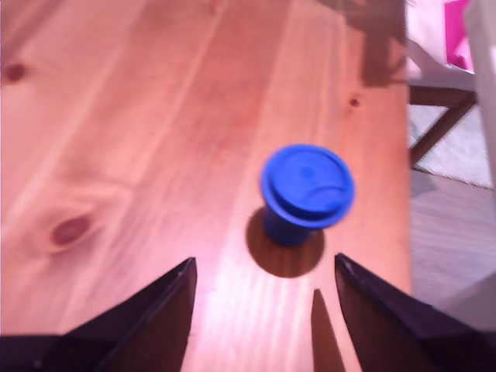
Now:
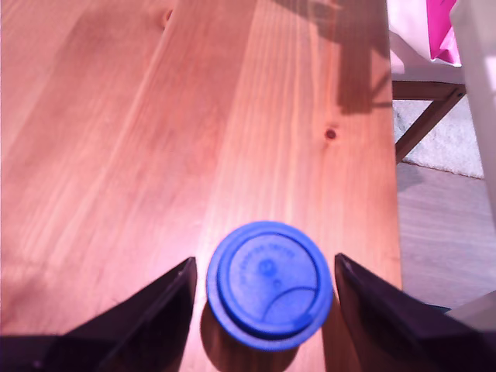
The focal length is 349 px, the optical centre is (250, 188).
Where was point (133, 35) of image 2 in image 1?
[190, 16]
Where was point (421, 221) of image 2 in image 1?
[432, 228]
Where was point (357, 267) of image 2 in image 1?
on the gripper
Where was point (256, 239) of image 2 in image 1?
[298, 156]
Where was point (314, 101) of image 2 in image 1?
[340, 76]
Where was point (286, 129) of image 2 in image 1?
[316, 97]
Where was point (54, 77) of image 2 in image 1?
[128, 46]
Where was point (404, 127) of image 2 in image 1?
[418, 136]
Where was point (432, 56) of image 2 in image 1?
[447, 62]
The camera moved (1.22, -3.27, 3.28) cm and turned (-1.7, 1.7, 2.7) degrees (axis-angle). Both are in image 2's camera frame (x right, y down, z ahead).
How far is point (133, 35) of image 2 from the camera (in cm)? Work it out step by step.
Same point in image 1: (190, 16)
Lens distortion: small
With the camera's turn undone = (190, 16) rotated by (1.7, -1.7, -2.7) degrees = (170, 5)
Disparity in x = 170 - 133 = 37 px
Pixels from centre = 170 - 250 = -80 px
Depth = (focal length * move right - pixels from centre * move ahead) / disparity = (349 * 1.22 - (-80) * 3.28) / 37 = (425.78 - (-262.4)) / 37 = 688.18 / 37 = 18.6 cm
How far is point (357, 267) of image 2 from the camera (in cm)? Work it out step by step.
Same point in image 1: it moves with the camera, so can't triangulate
Depth by eye ≈ 11.3 cm
